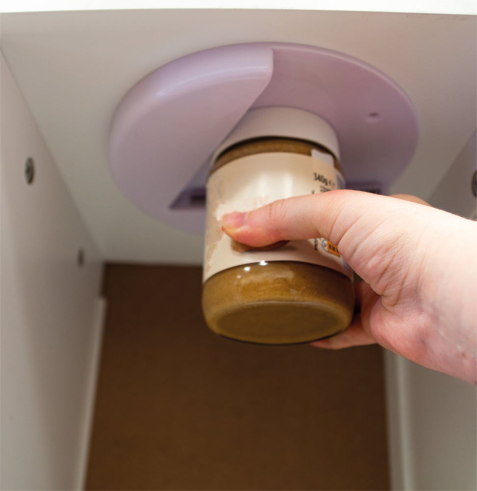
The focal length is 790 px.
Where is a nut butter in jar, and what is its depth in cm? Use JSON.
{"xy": [284, 268], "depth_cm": 37.8}
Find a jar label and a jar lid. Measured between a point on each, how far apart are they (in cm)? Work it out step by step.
Jar label: pixel (262, 191), depth ≈ 39.5 cm
Jar lid: pixel (281, 128), depth ≈ 41.1 cm
Difference in the image plane ≈ 3.6 cm
Depth difference = 41.1 - 39.5 = 1.6 cm
Total distance = √(difference in the image plane² + depth difference²) = √(3.6² + 1.6²) = 3.9 cm
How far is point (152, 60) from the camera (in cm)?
39.3
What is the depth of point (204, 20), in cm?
36.9
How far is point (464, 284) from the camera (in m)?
0.327
